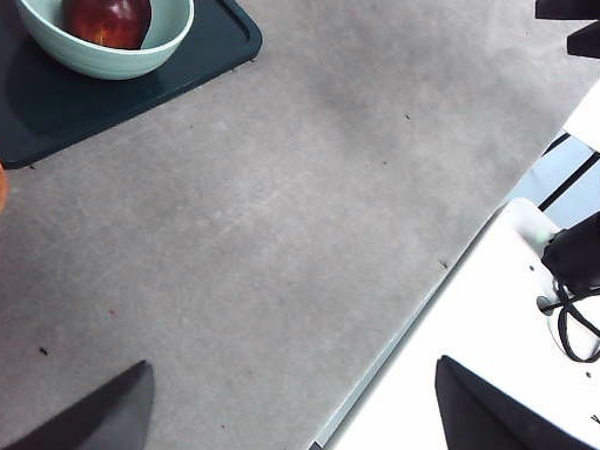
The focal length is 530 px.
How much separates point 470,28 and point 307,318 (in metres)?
0.47

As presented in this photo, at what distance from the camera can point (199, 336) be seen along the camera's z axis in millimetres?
342

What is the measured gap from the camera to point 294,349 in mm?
367

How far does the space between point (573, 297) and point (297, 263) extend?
0.28 meters

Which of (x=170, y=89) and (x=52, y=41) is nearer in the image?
(x=52, y=41)

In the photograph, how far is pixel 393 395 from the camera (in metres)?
0.39

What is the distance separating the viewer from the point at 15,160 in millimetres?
339

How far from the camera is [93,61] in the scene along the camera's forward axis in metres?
0.36

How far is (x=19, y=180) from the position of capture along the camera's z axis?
0.34 m

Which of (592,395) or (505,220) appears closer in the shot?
(592,395)

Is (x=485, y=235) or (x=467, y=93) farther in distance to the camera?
(x=467, y=93)

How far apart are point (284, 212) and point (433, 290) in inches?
5.74

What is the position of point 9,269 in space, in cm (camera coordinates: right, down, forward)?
(-17.0, 2.6, 31.2)

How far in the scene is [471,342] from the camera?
1.436ft

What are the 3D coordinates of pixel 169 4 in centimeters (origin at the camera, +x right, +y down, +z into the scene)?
(-9.9, -16.8, 41.3)

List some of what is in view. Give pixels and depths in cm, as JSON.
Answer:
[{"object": "bowl", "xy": [163, 27], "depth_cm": 41.1}]

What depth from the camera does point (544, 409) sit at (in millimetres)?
439

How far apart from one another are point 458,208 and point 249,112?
0.22 m
